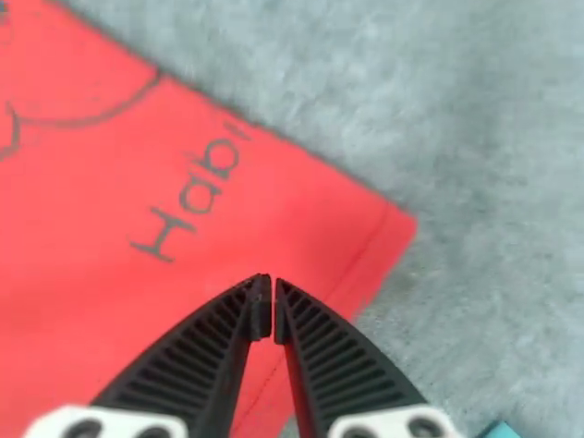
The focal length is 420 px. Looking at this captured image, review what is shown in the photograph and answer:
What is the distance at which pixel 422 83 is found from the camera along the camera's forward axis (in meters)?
0.169

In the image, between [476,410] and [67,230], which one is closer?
[67,230]

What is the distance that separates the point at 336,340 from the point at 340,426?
0.032m

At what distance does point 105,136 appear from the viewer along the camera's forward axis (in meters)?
0.144

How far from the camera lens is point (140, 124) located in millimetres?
145

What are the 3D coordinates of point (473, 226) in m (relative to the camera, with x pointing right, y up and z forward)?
(0.083, -0.004, 0.188)

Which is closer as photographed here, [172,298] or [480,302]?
[172,298]

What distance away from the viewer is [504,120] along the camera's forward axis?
180 mm

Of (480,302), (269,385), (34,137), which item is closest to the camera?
(34,137)

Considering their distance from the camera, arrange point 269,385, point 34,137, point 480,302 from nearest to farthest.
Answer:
point 34,137 < point 269,385 < point 480,302

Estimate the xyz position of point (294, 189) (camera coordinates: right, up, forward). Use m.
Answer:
(0.001, 0.011, 0.160)

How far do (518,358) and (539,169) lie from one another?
96mm

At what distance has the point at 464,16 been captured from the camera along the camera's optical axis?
16.6 cm

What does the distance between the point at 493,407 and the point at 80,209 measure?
21.5 cm

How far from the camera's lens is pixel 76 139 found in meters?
0.142

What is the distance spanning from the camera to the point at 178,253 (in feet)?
0.512

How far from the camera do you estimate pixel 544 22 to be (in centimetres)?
17.3

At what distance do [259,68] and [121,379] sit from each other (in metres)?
0.115

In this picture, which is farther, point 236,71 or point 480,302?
point 480,302

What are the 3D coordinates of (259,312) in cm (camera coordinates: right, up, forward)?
(-0.9, -2.6, 11.7)

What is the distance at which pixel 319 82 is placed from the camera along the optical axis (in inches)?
6.33

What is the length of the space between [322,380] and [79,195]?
0.107 meters

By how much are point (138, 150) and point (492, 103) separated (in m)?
0.145
